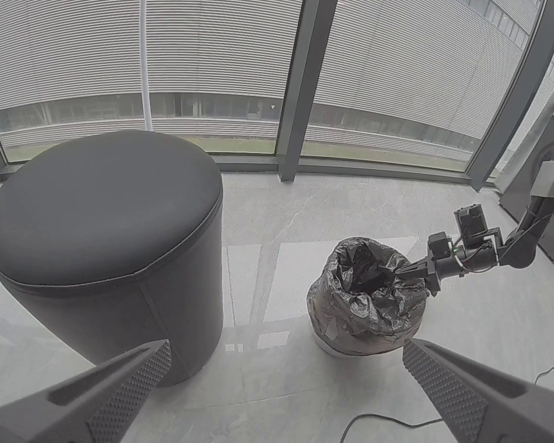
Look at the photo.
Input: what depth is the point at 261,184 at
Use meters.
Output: 1.085 m.
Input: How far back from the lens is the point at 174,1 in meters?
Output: 0.637 m.
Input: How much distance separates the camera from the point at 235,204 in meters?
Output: 0.961 m.
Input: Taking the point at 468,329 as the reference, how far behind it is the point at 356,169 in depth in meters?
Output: 0.589 m.
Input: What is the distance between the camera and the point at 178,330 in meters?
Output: 0.312 m.
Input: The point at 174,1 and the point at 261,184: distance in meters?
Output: 0.799 m.
